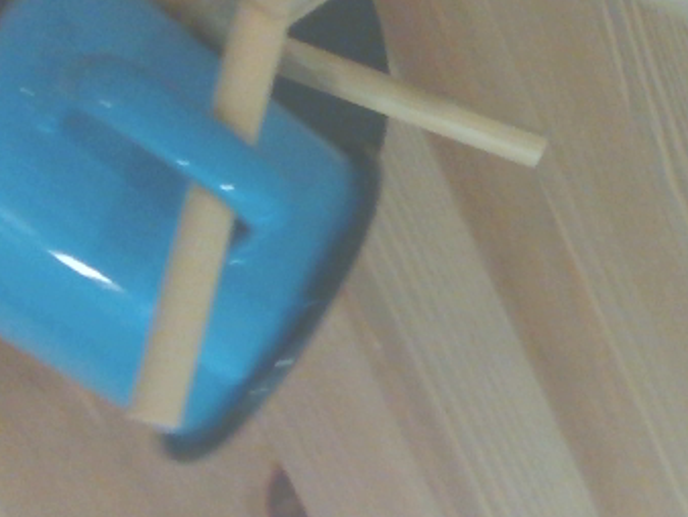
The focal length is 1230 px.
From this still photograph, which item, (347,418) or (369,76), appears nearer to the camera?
(369,76)

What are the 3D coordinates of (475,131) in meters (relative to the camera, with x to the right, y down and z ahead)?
(0.034, -0.033, 0.319)

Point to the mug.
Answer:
(62, 243)

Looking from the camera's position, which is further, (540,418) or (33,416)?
(540,418)

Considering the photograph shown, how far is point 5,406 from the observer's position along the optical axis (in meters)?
0.428

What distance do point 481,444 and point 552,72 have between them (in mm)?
147

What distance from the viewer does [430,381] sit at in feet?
1.534

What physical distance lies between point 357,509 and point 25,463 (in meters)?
0.121

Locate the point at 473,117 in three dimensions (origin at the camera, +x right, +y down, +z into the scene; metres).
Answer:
(0.033, -0.037, 0.320)

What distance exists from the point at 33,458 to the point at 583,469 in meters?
0.210

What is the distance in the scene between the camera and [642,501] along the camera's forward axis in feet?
1.610

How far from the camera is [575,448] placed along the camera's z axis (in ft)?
1.586

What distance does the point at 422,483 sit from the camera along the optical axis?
0.467 meters

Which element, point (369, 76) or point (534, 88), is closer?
point (369, 76)

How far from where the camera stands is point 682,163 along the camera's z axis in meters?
0.495

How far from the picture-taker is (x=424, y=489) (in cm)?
46.7

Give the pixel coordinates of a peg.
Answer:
(190,283)

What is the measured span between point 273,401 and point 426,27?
0.494 feet

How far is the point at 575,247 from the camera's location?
0.483 meters
